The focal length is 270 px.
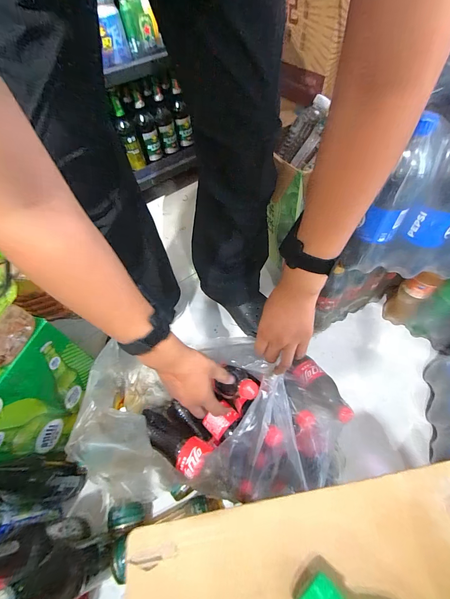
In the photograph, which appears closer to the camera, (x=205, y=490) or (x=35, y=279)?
(x=35, y=279)

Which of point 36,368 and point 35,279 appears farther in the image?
point 36,368

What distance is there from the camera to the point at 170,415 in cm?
58.1

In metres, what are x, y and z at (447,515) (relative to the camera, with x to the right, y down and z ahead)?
(0.155, 0.150, 0.189)

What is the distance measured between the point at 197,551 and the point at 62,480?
46.7 centimetres

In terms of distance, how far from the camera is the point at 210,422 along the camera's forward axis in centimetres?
50.5

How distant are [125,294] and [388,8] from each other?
30.0 centimetres

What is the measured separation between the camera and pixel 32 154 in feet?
0.651

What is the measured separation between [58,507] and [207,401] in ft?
1.313

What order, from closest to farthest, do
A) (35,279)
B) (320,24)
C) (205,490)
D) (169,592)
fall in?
(169,592)
(35,279)
(205,490)
(320,24)

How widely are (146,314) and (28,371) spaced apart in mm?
309

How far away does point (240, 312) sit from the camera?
2.378 feet

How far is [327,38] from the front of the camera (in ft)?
1.896

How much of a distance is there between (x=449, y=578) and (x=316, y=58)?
854 mm

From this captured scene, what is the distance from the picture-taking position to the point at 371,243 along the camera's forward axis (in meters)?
0.462

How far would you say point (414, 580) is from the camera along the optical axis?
175mm

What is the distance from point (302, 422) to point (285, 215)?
45.9cm

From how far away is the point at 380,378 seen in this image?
0.653m

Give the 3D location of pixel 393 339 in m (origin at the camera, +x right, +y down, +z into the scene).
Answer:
(0.436, 0.103, 0.704)

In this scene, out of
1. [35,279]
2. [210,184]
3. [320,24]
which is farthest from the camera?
[320,24]

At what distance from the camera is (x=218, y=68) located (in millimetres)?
365

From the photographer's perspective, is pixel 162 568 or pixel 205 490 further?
pixel 205 490

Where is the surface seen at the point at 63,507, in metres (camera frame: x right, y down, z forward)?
(-0.312, 0.402, 0.525)
